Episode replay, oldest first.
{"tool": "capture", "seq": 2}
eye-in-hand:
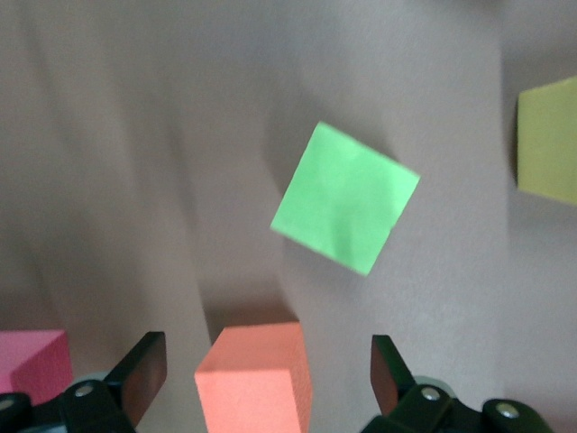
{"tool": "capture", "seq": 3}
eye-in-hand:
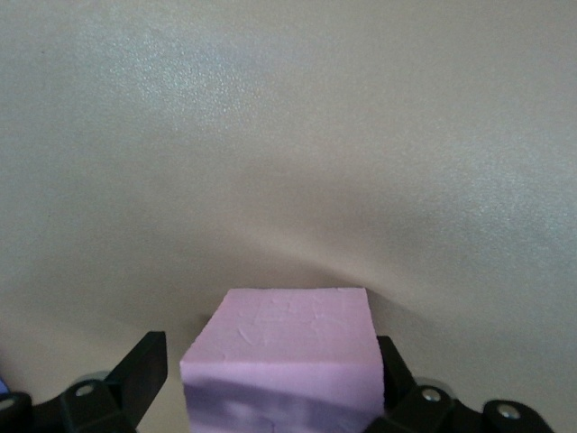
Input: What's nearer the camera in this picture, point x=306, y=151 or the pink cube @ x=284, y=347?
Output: The pink cube @ x=284, y=347.
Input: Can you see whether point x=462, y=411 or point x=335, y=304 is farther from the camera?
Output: Point x=335, y=304.
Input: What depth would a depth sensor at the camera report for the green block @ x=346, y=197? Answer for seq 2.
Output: Approx. 7.0 in.
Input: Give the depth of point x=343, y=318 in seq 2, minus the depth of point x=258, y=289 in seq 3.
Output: 3.7 in.
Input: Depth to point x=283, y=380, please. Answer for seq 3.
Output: Approx. 4.1 in.
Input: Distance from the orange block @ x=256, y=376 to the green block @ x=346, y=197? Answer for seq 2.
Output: Approx. 4.8 in.
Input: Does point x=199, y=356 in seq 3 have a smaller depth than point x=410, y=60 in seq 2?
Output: Yes.
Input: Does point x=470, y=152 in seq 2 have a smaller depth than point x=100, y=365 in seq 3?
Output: No.
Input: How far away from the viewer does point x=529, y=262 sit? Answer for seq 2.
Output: Approx. 9.1 in.
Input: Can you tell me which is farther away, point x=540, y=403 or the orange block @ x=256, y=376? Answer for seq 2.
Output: Point x=540, y=403.
